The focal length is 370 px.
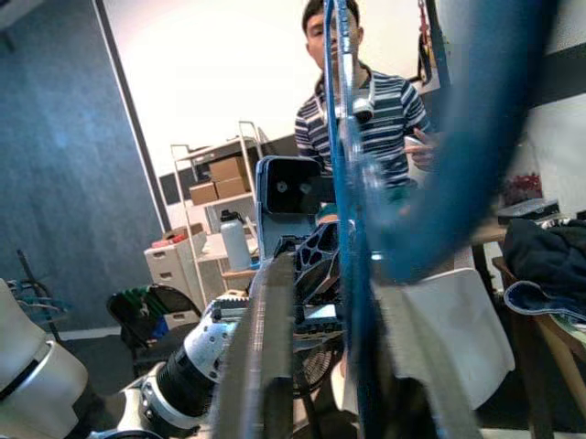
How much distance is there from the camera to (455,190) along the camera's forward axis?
0.198 ft

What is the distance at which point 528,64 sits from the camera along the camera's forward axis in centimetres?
5.8

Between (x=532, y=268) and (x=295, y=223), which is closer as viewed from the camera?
(x=295, y=223)

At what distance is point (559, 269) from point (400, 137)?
79.9 centimetres

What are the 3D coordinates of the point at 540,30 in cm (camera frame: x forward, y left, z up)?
(6.0, -4.1, 3.0)

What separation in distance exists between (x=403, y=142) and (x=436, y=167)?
3.893 ft

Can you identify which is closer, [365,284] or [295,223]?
[365,284]

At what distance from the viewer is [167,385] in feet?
0.95

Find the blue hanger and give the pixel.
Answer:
(476, 128)

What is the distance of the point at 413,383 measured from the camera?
0.06 m

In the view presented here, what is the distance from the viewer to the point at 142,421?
0.29 meters

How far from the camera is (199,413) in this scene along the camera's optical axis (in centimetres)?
29.6

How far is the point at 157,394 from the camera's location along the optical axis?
0.29 meters

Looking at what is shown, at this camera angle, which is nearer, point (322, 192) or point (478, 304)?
point (322, 192)

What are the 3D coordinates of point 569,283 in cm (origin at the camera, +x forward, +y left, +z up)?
(41.5, -31.8, -7.8)

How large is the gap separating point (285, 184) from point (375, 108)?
96.0cm

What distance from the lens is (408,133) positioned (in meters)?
1.18
